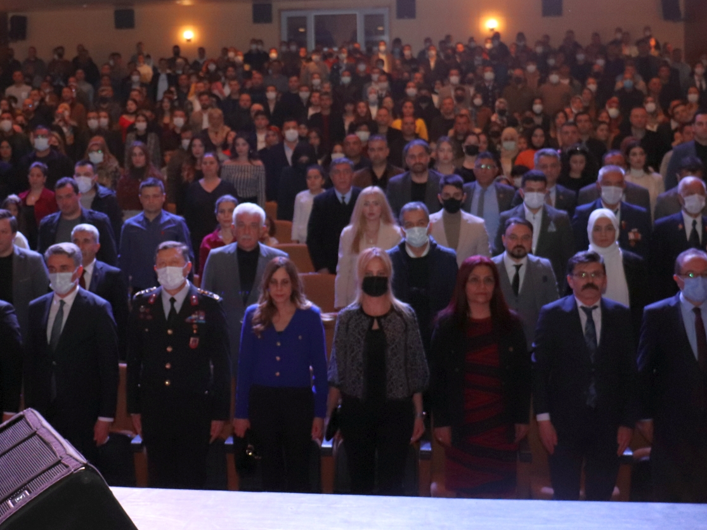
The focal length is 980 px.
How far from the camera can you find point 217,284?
17.6 feet

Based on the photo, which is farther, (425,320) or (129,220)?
(129,220)

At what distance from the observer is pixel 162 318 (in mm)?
4430

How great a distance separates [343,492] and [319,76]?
8689mm

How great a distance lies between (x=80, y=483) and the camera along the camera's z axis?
2516 millimetres

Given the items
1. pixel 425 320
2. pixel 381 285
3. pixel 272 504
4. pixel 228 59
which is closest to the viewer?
pixel 272 504

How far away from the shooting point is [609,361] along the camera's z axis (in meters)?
4.39

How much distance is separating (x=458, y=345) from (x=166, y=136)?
722cm

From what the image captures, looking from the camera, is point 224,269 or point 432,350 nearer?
point 432,350

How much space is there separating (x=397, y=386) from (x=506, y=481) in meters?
0.61

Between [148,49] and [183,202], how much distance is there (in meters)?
11.0

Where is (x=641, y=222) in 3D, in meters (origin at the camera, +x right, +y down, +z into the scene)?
(1.81, -0.27, 6.47)

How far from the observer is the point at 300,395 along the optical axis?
14.3 ft

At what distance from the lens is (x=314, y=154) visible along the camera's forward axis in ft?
30.4

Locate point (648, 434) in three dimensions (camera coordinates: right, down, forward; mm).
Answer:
(1280, 737, 4505)

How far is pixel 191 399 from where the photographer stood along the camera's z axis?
438 cm

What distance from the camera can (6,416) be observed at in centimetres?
442

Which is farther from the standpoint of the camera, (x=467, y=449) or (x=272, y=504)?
(x=467, y=449)

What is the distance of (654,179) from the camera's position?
307 inches

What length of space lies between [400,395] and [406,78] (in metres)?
8.98

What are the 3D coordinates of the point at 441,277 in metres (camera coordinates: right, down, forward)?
(0.46, 0.07, 5.37)

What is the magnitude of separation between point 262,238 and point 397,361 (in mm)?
1638

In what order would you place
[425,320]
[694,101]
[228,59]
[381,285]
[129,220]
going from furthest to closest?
[228,59], [694,101], [129,220], [425,320], [381,285]
